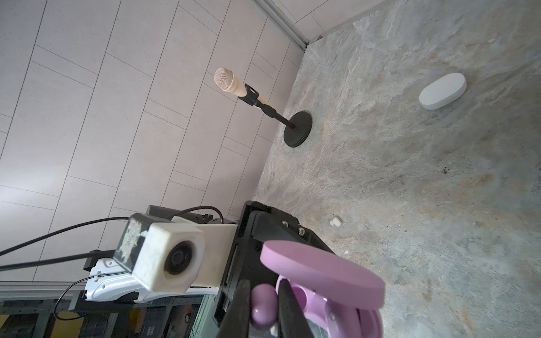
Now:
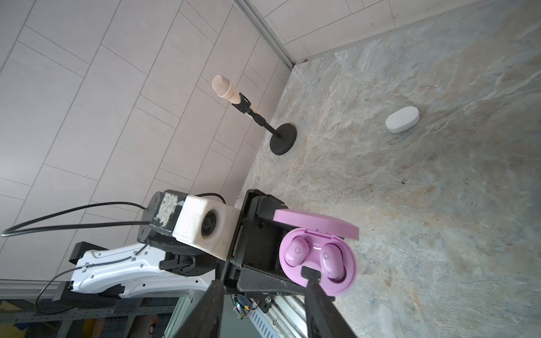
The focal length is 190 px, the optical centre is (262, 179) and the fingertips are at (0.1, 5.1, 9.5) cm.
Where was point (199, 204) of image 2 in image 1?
[161, 237]
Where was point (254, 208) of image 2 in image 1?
[250, 227]
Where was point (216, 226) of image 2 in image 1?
[192, 259]
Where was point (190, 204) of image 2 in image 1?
[152, 237]
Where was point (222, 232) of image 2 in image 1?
[200, 265]
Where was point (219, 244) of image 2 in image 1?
[199, 278]
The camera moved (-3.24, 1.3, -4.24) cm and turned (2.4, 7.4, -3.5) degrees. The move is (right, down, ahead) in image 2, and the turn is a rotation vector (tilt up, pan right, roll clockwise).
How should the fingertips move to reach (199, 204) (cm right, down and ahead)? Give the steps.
Same point in image 1: (161, 237)
Lens distortion: small
Corrected for the turn = (161, 237) rotated by (-2.4, -7.4, 3.5) degrees = (121, 243)
Parallax in x = 121 - 199 = -78 px
Pixels from centre = 121 - 262 = -141 px
Depth = (focal length * move right - pixels from centre * move ahead) / parallax = (190 * (-3.24) - (-141) * (-4.24)) / (-78) = (-615.6 - 597.84) / (-78) = -1213.44 / (-78) = 15.6 cm
Right of the camera = (x - centre x) * depth / focal length = (199 - 262) * 15.6 / 190 = -5.2 cm
Down from the camera = (y - centre y) * depth / focal length = (204 - 179) * 15.6 / 190 = 2.1 cm
From the fingertips = (right, down, depth) - fingertips = (-5.2, 2.1, 15.6) - (0.1, 5.1, 9.5) = (-5.3, -3.0, 6.1) cm
If I closed now, would that point be between the fingertips? no
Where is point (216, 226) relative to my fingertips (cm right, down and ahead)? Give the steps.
Same point in image 1: (192, 259)
Lens distortion: small
Corrected for the turn = (192, 259) rotated by (-2.4, -7.4, 3.5) degrees = (155, 268)
Parallax in x = 155 - 216 = -61 px
Pixels from centre = 155 - 262 = -107 px
Depth = (focal length * move right - pixels from centre * move ahead) / parallax = (190 * (-3.24) - (-107) * (-4.24)) / (-61) = (-615.6 - 453.68) / (-61) = -1069.28 / (-61) = 17.5 cm
Right of the camera ≈ -4.2 cm
Down from the camera ≈ 4.1 cm
From the fingertips = (right, down, depth) - fingertips = (-4.2, 4.1, 17.5) - (0.1, 5.1, 9.5) = (-4.3, -1.0, 8.0) cm
If I closed now, would that point be between the fingertips? no
